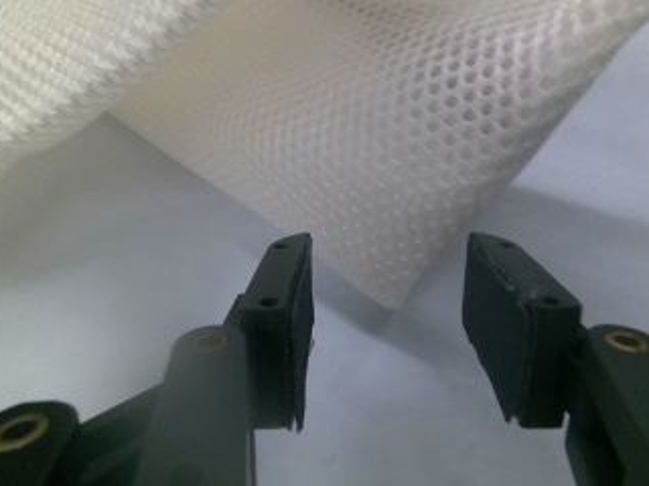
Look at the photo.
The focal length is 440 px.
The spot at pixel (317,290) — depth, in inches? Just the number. 5.7
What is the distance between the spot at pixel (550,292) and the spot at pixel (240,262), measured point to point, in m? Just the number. 0.113
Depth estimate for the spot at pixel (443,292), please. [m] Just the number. 0.141
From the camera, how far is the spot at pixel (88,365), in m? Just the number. 0.150
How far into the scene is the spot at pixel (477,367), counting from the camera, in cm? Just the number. 12.7
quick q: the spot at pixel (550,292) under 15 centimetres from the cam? yep
